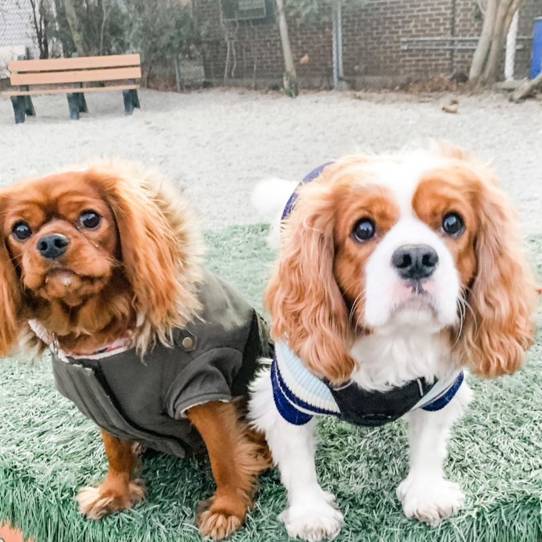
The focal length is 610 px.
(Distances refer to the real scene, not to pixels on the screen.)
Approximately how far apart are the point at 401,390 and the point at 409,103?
190 inches

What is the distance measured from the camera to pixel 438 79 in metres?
5.60

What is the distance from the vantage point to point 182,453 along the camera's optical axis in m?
1.14

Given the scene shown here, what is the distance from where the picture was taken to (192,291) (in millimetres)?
1026

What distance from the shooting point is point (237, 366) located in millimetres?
1080

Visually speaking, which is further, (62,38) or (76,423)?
(62,38)

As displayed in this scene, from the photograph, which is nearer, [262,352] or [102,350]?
[102,350]

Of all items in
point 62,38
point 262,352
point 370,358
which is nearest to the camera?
point 370,358

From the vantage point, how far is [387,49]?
20.2 ft

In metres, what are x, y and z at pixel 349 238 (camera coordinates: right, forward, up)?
(0.11, 0.87, 0.05)

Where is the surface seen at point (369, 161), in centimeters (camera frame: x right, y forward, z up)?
(15, 96, 17)

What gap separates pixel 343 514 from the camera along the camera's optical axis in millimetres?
1066

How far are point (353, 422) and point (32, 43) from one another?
504cm

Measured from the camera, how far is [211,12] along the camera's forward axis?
6610mm

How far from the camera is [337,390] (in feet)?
3.19

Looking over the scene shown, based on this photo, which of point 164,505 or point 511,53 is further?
point 511,53

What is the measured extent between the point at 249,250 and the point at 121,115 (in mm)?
3561

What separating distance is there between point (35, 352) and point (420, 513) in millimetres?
698

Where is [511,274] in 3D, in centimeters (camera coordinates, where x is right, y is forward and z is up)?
(36, 90, -1)

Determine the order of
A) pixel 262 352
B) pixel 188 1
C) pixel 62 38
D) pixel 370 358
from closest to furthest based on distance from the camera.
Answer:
pixel 370 358, pixel 262 352, pixel 62 38, pixel 188 1

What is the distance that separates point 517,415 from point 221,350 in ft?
2.26

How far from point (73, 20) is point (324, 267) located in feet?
15.4

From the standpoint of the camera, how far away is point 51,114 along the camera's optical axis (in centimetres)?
549
